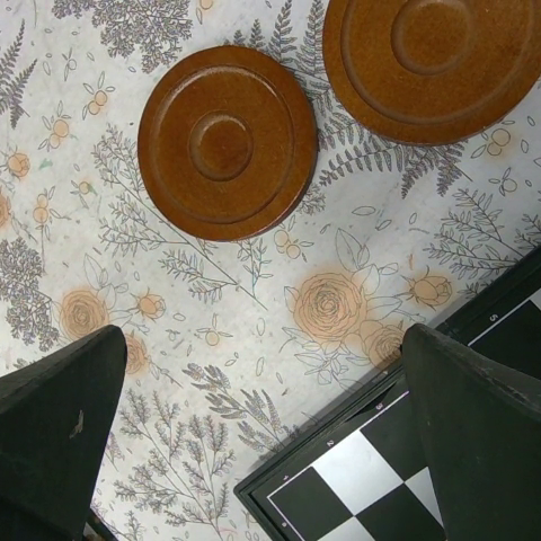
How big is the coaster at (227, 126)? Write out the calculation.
Physical size ~ 10.7 cm
Edge pixels: (227, 46), (227, 239)
Size in pixels = 239 - 46 = 193 px
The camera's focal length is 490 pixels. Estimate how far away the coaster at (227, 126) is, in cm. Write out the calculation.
Distance = focal length * physical size / size in pixels = 490 * 10.7 / 193 = 27.2 cm
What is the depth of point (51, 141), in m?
0.328
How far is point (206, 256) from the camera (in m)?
0.300
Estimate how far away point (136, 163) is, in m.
0.309
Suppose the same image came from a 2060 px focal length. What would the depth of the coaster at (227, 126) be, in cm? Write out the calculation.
Distance = focal length * physical size / size in pixels = 2060 * 10.7 / 193 = 114.2 cm
